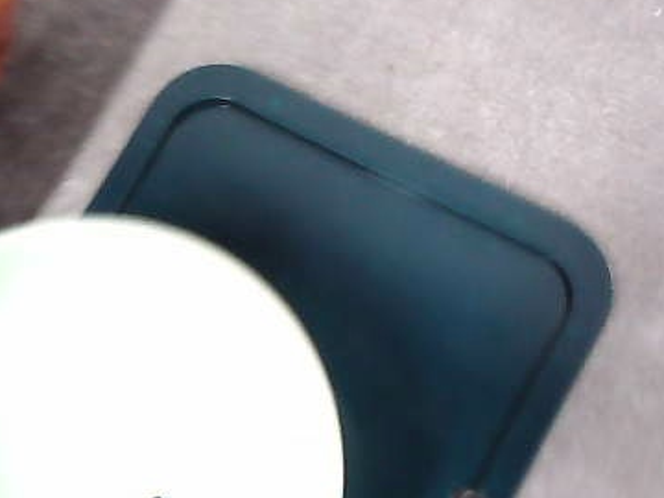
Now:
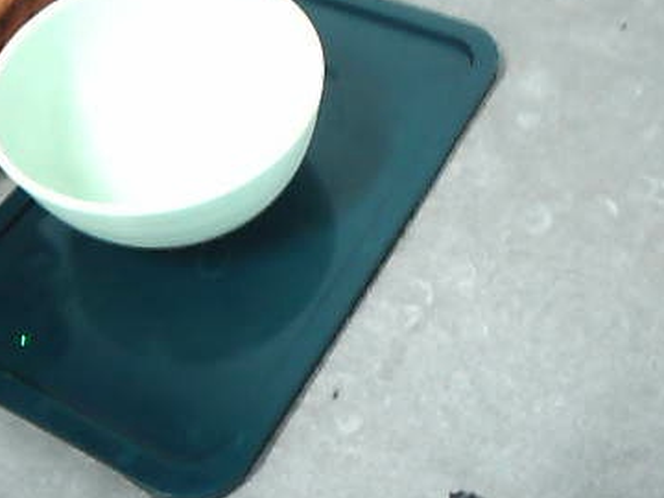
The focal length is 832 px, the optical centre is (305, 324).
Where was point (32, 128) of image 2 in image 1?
out of view
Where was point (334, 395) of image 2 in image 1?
out of view
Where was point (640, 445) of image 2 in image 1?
out of view
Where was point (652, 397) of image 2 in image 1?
out of view
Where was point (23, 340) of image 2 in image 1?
out of view
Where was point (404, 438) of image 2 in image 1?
out of view
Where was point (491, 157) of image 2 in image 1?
[592, 477]
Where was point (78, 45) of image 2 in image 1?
out of view
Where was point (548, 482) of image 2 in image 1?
out of view
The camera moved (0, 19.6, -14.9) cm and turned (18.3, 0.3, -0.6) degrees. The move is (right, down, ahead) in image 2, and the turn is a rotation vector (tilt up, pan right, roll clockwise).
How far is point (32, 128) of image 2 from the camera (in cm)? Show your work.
Match in image 1: out of view, so can't triangulate
Depth by eye ≈ 33.1 cm
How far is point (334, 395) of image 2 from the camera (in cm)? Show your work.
Match in image 1: out of view, so can't triangulate
Depth by eye ≈ 32.0 cm
